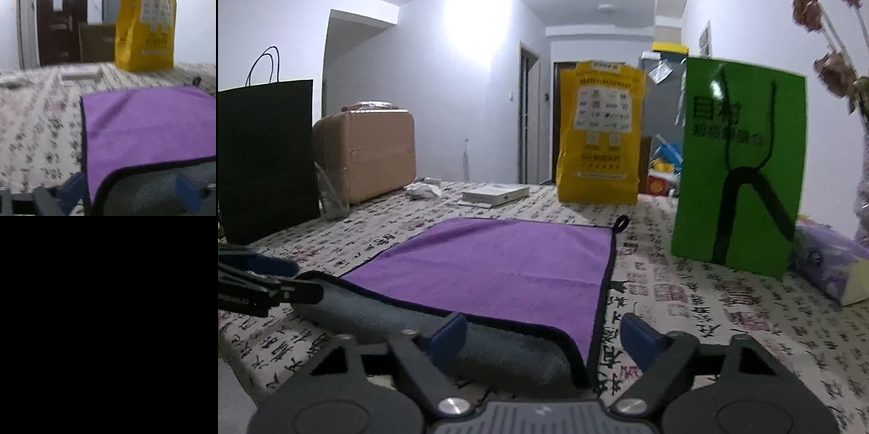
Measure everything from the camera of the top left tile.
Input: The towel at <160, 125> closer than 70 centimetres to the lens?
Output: Yes.
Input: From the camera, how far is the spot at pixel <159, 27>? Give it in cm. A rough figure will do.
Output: 60 centimetres.
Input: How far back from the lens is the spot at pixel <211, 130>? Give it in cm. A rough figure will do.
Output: 28 centimetres.
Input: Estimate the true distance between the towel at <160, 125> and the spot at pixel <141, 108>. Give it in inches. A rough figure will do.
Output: 3 inches.
